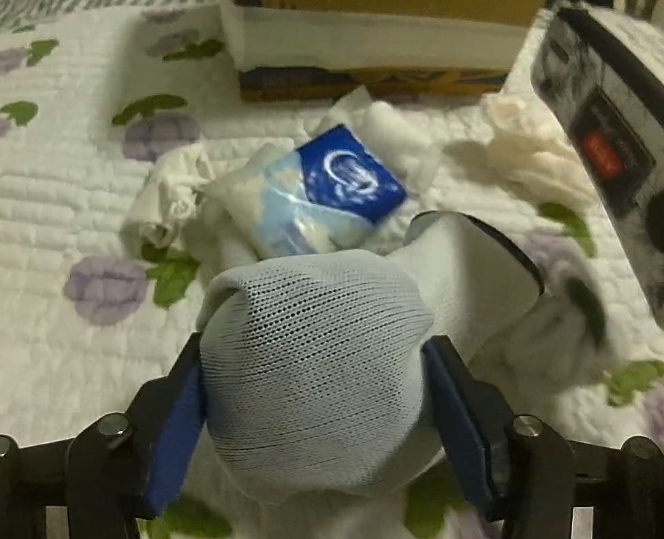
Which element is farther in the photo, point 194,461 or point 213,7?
point 213,7

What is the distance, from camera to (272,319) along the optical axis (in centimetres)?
9.0

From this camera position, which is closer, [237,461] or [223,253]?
[237,461]

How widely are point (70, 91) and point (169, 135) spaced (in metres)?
0.108

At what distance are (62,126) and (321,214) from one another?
0.197 meters

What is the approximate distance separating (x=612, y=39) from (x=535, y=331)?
121mm

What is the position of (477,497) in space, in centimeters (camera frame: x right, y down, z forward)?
(2.7, 4.2, 6.6)

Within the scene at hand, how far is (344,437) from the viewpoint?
0.092 meters

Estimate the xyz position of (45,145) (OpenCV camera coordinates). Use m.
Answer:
(-0.184, -0.077, 0.215)

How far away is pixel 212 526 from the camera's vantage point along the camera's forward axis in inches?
4.85

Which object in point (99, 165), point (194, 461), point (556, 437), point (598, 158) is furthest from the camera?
point (99, 165)

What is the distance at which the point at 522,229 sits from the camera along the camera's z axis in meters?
0.220

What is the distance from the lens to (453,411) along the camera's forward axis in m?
0.086

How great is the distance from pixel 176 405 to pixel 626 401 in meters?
0.209

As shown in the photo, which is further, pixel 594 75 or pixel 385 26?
pixel 385 26

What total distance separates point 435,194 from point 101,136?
21.0cm

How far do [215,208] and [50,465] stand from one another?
5.87 inches

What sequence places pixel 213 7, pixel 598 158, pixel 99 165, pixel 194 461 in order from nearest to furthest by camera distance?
pixel 598 158
pixel 194 461
pixel 99 165
pixel 213 7

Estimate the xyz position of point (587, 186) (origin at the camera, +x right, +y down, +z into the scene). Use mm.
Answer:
(159, -49, 223)

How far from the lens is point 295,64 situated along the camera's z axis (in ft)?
0.767

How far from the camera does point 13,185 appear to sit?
7.54 inches

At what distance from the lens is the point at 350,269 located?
10.0 centimetres

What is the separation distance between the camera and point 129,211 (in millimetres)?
206
